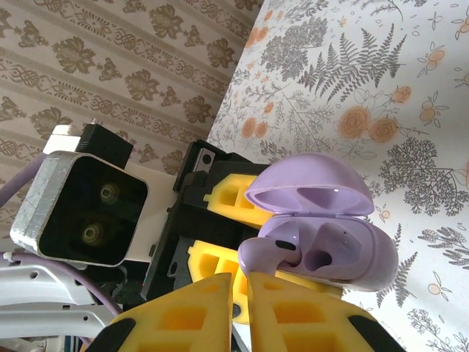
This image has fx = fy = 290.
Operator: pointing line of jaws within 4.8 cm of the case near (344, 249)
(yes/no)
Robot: yes
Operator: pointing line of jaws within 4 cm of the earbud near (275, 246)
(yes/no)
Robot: yes
